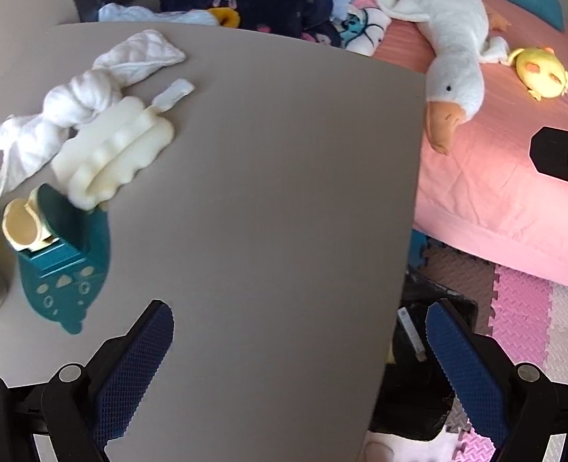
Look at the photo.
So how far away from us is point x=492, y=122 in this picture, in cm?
Close to 63.1 cm.

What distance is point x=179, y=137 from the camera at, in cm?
The depth is 22.0 cm.

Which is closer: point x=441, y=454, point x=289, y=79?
Point x=289, y=79, it seems.

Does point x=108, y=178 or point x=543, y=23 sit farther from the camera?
Point x=543, y=23, it's more distant.

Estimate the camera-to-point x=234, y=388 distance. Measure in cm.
It's roughly 15.5 cm from the lens.

